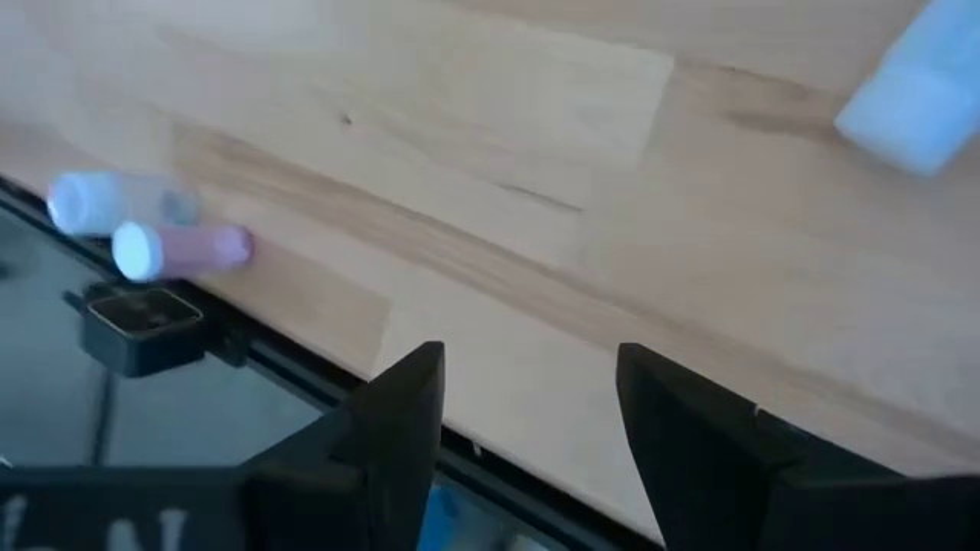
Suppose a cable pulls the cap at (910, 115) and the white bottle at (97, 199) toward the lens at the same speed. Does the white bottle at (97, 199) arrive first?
no
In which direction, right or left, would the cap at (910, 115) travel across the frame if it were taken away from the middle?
right
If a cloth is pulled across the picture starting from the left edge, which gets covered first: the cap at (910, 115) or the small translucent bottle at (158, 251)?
the small translucent bottle
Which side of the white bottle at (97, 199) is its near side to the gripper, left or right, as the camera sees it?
right
